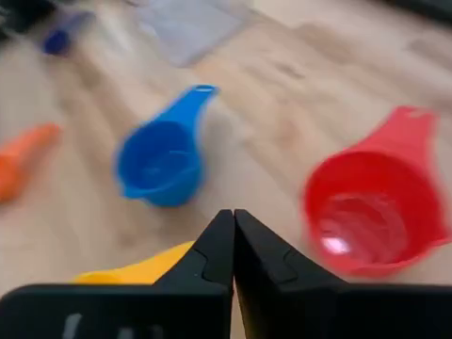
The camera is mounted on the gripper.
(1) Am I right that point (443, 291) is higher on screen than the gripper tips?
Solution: no
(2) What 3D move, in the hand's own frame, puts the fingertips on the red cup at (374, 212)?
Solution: right: 12.2 centimeters, down: 5.8 centimeters, forward: 11.5 centimeters
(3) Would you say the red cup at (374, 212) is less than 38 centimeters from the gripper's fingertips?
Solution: yes
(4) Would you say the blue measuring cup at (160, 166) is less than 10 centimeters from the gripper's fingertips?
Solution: no
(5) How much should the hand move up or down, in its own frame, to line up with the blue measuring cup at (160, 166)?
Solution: down: 5.1 centimeters
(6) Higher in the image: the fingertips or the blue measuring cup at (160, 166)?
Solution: the blue measuring cup at (160, 166)
